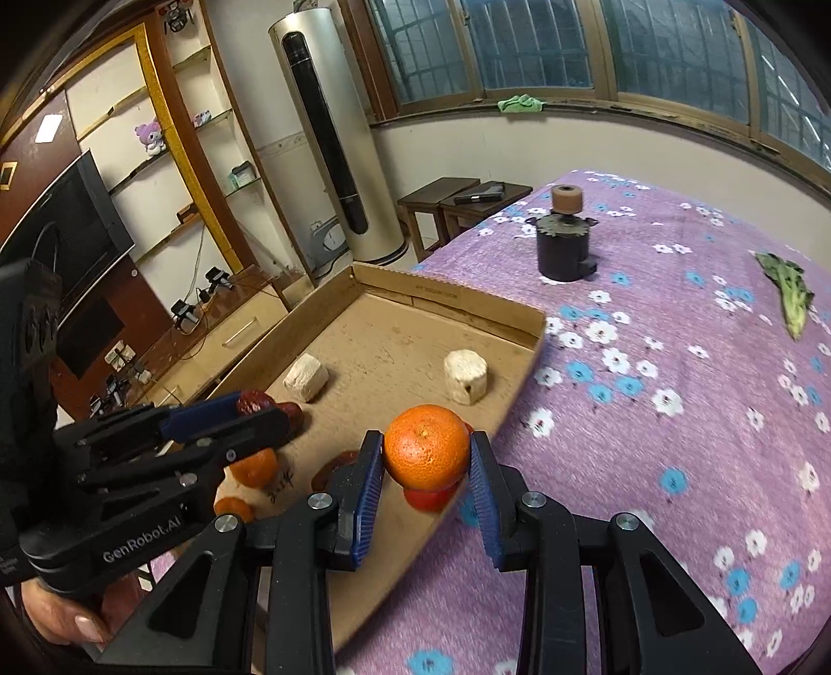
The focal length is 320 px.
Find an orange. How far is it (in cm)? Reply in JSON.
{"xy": [428, 439], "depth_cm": 10.7}
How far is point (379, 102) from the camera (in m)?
1.434
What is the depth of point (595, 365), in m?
0.223
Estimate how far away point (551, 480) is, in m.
0.175
